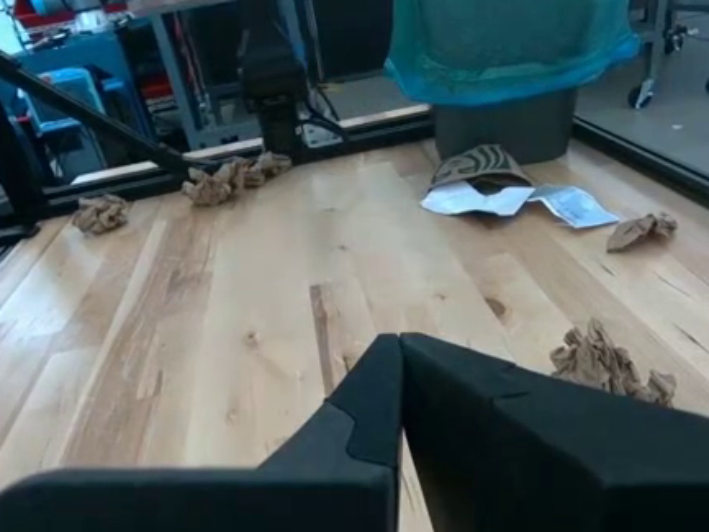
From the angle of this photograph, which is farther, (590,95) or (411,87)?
(590,95)

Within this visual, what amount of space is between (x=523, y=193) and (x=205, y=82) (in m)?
3.040

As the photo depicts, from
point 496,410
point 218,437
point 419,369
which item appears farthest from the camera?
point 218,437

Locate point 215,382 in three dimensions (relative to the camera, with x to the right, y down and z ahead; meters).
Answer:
(-0.100, 0.083, 0.377)

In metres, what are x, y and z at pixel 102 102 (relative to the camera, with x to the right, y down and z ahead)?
(-1.148, -0.745, 2.373)

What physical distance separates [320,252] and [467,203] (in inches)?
6.19

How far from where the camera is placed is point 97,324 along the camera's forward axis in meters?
0.470

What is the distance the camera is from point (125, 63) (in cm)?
236.2

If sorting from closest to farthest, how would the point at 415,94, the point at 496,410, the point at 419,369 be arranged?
1. the point at 496,410
2. the point at 419,369
3. the point at 415,94

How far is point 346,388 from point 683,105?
3422 millimetres

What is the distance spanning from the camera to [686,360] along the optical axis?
325 mm

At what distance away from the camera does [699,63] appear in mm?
3411

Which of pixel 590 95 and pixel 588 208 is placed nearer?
pixel 588 208

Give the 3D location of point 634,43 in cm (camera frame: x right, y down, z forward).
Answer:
(29.1, -23.2, 54.8)

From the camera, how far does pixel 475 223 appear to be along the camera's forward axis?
52.1 centimetres

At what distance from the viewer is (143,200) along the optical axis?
727mm

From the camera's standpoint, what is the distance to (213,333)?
42.9 centimetres

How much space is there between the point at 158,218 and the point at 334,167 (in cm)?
23.8

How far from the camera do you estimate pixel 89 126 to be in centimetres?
67.8

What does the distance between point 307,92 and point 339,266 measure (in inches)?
12.39

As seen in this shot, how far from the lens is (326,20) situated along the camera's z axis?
4049mm

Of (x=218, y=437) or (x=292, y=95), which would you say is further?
(x=292, y=95)

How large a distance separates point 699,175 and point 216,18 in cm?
323.6
